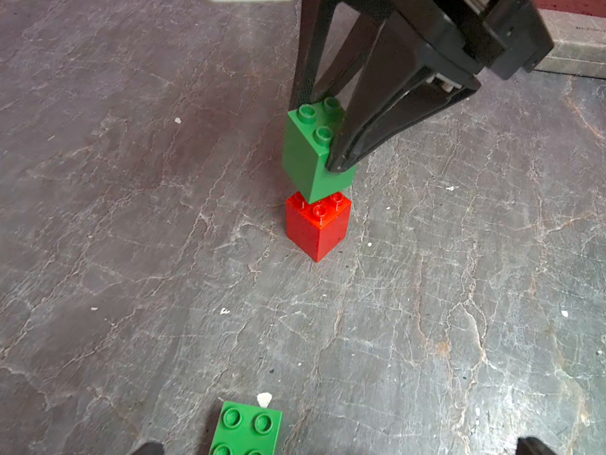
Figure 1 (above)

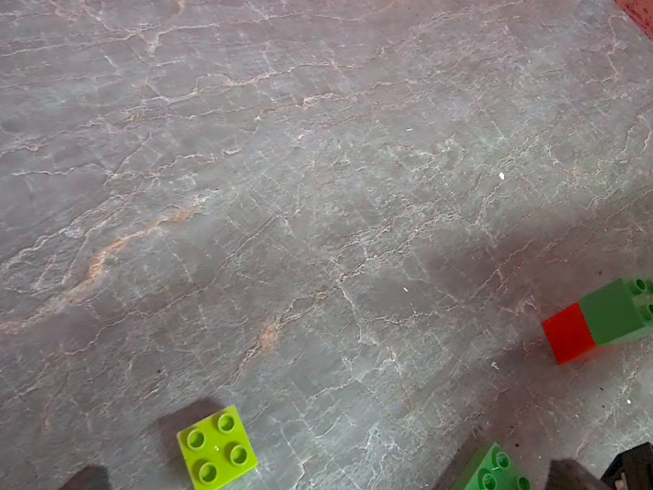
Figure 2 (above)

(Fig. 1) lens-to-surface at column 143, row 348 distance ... 8.7 inches
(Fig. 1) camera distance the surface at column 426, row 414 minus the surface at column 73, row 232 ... -2.8 inches
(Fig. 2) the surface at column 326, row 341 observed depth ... 11.6 inches
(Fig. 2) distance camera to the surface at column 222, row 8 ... 16.8 inches
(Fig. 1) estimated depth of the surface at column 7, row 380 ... 8.3 inches
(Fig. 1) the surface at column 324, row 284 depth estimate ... 9.7 inches
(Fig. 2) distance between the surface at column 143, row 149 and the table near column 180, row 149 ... 1.0 inches
